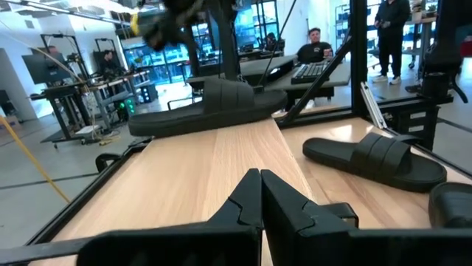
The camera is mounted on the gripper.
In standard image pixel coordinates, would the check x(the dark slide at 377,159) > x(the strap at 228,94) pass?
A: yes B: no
A

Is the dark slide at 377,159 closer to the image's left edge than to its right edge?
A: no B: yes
A

